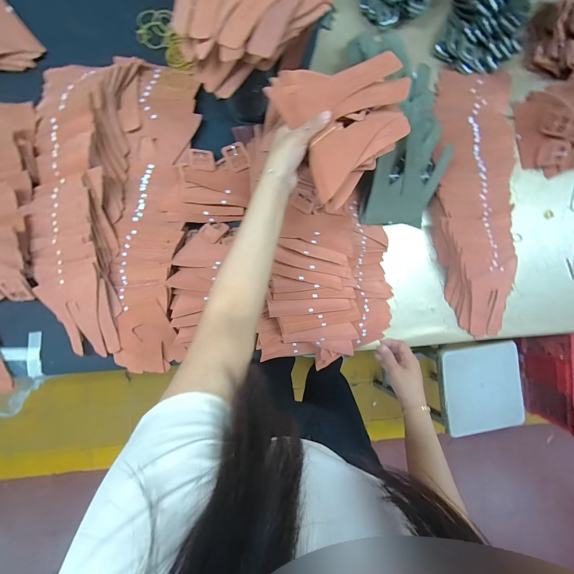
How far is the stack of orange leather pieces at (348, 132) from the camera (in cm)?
38.6
